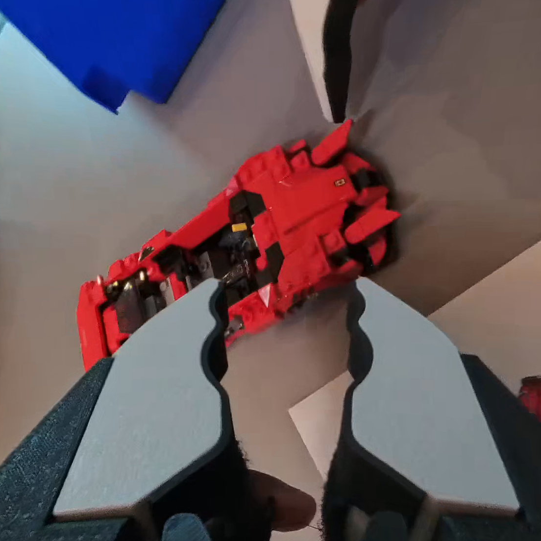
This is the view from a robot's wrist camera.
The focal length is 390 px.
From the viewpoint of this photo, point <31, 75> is 395 millimetres away.
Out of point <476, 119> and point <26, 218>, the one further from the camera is point <26, 218>.
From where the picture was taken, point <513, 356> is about 128 millimetres away.
